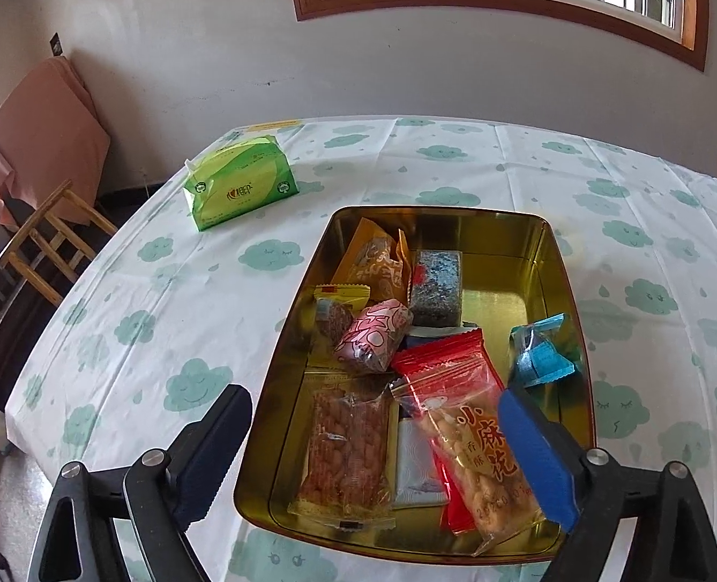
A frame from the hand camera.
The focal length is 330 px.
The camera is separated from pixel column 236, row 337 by 26 cm.
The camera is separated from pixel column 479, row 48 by 83 cm.
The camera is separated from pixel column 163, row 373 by 24 cm.
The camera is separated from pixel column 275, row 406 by 18 cm.
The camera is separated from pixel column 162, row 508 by 5 cm.
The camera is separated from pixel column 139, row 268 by 35 cm.
